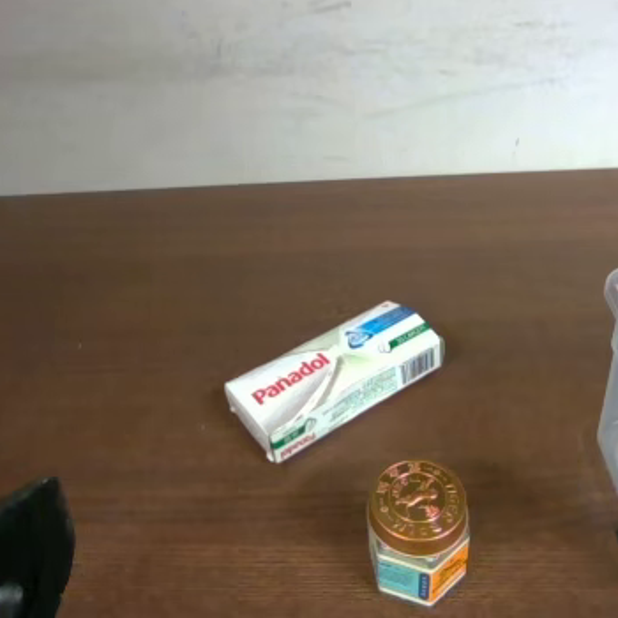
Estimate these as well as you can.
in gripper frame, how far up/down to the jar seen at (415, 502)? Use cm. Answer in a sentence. It's 9.7 centimetres down.
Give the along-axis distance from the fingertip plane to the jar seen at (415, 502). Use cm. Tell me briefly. Around 9.6 centimetres forward.
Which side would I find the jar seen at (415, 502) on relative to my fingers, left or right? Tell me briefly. The jar seen at (415, 502)? right.
